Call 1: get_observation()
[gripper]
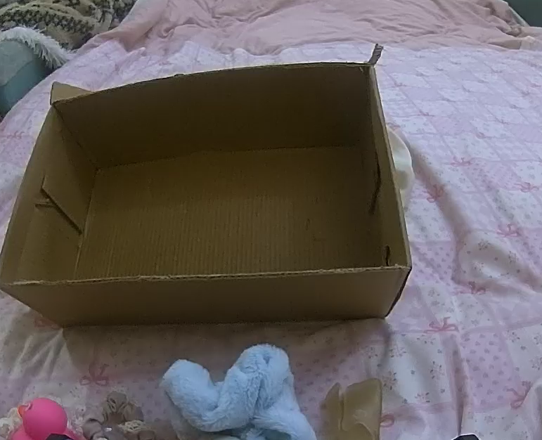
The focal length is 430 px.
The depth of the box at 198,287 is 0.260 m.
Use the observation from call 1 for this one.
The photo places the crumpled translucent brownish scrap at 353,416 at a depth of 0.230 m.
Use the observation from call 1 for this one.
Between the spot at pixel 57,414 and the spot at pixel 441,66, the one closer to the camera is the spot at pixel 57,414.
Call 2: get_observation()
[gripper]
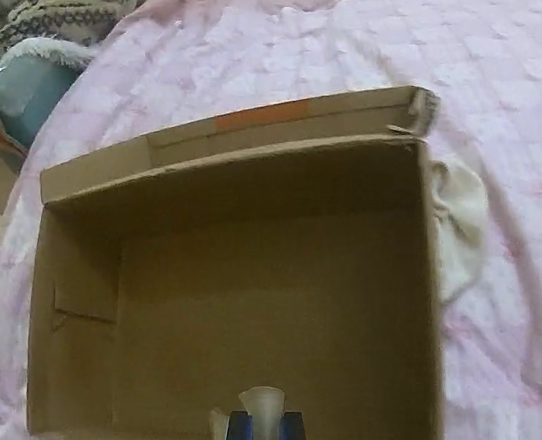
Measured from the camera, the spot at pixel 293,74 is 0.627 m away.
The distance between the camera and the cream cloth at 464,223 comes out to 0.339 m.
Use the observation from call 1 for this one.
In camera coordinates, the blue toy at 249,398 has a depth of 0.208 m.
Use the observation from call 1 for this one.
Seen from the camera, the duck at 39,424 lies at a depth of 0.205 m.
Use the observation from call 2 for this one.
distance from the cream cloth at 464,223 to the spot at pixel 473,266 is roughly 0.037 m
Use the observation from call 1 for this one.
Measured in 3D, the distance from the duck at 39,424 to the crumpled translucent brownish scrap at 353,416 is 0.188 m.
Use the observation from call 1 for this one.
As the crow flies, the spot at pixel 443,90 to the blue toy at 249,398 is 0.654 m.
